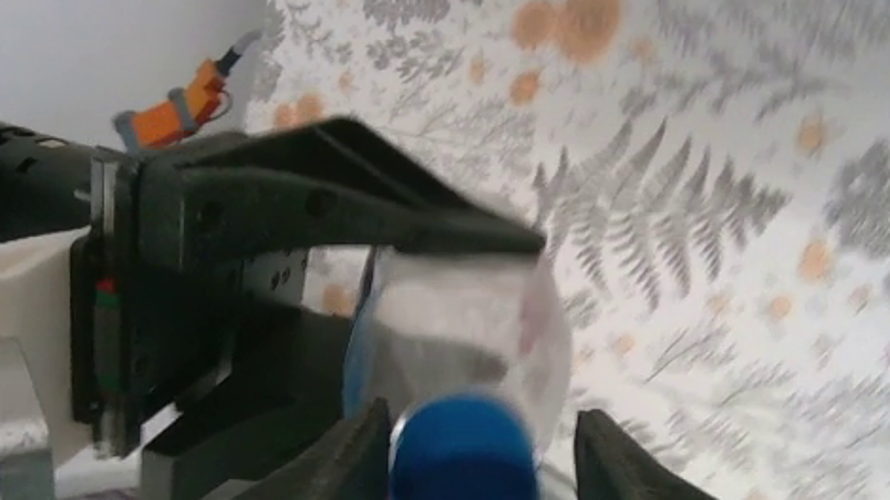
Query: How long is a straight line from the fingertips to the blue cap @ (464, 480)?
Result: 0.5 in
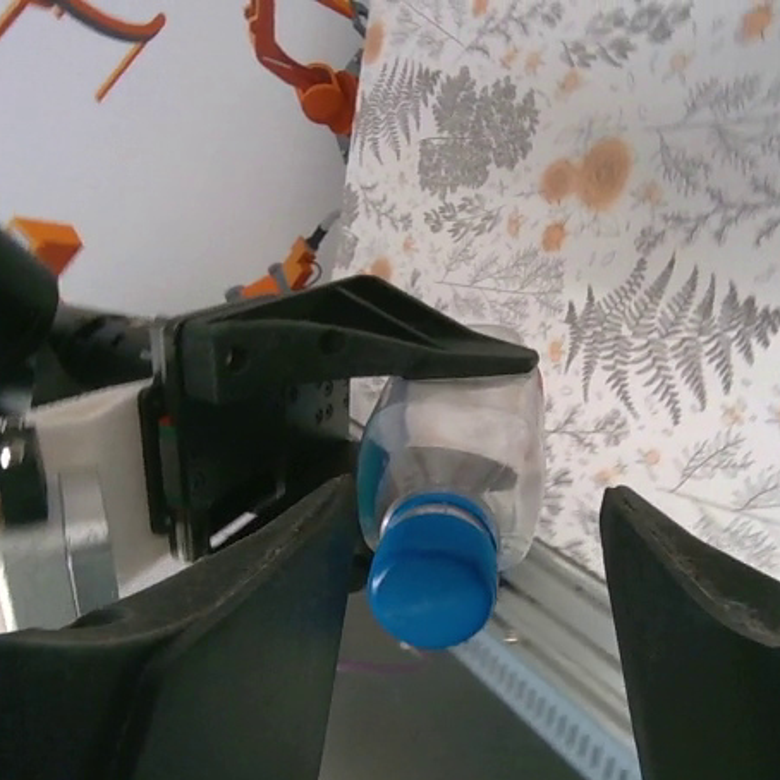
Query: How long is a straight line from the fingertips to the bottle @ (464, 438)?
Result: 1.8 in
